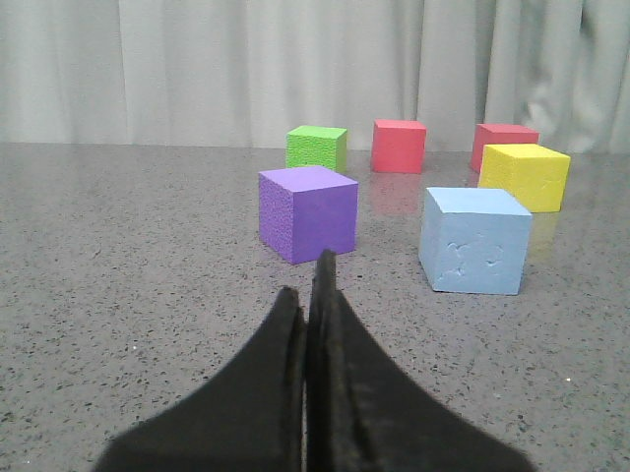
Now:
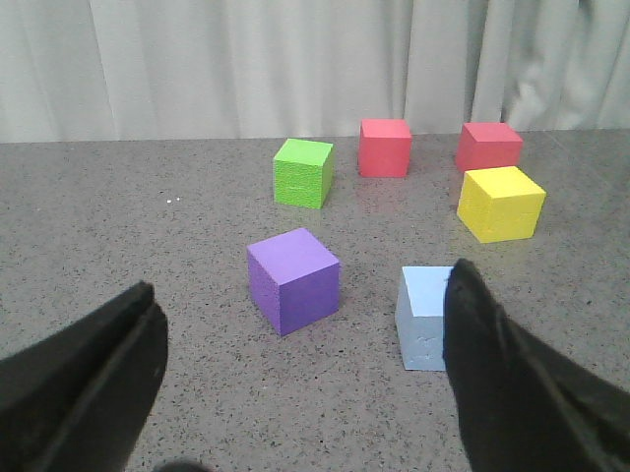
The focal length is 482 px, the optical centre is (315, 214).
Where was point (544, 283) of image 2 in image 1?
[580, 240]
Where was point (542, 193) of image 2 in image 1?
[567, 158]
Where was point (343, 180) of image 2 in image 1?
[356, 172]
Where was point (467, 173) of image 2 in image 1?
[486, 147]
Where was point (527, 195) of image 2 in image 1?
[551, 158]
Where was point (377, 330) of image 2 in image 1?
[399, 264]
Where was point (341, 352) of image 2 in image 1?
[359, 277]
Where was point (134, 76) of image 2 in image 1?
[153, 78]
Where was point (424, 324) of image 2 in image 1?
[455, 225]
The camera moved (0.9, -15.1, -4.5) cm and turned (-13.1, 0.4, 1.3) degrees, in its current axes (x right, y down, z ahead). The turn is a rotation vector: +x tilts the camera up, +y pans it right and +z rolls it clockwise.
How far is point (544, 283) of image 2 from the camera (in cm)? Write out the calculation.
Match in image 1: (580, 240)
Lens distortion: small
Without the rotation = (580, 240) rotated by (13.1, -0.4, -1.3) degrees = (579, 123)
Disparity in y = 123 − 283 = -160 px
Pixels from centre = 123 − 214 = -91 px
Depth = (focal length × move down − pixels from centre × move ahead) / disparity = (482 × (-15.1) − (-91) × (-4.5)) / (-160) = (-7278.2 − 409.5) / (-160) = -7687.7 / (-160) = 48.0 cm
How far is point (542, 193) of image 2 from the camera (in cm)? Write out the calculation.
Match in image 1: (567, 158)
Lens distortion: small
Without the rotation = (567, 158) rotated by (13.1, -0.4, -1.3) degrees = (574, 35)
Disparity in y = 35 − 193 = -158 px
Pixels from centre = 35 − 214 = -179 px
Depth = (focal length × move down − pixels from centre × move ahead) / disparity = (482 × (-15.1) − (-179) × (-4.5)) / (-158) = (-7278.2 − 805.5) / (-158) = -8083.7 / (-158) = 51.2 cm
